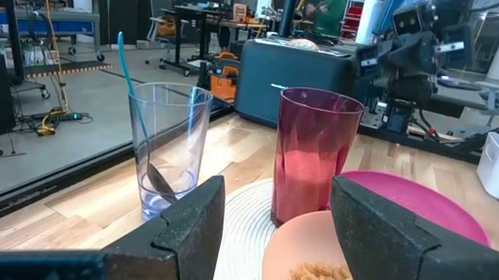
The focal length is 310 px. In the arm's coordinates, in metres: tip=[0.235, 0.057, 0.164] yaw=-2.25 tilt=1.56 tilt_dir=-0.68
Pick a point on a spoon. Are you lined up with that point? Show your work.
Spoon: pixel (135, 104)
Where the gripper would land, going straight down: below the picture
Gap right in the picture ≈ -0.117 m
Gap up in the picture ≈ 0.186 m
Picture right, in the arm's axes = (cos(yaw), sin(yaw)) = (cos(-2.25), sin(-2.25)) = (-0.628, -0.778)
Picture up, in the arm's axes = (-sin(yaw), cos(yaw)) = (0.778, -0.628)
Move = gap right × picture right + gap up × picture up = -0.117 × (-0.628, -0.778) + 0.186 × (0.778, -0.628) = (0.218, -0.026) m
Target = tip + move = (0.235, 0.057) + (0.218, -0.026) = (0.453, 0.031) m
Distance to move = √(0.218² + (-0.026)²) = 0.220 m
Lined up (within 0.02 m)? 0.220 ≥ 0.02, so no
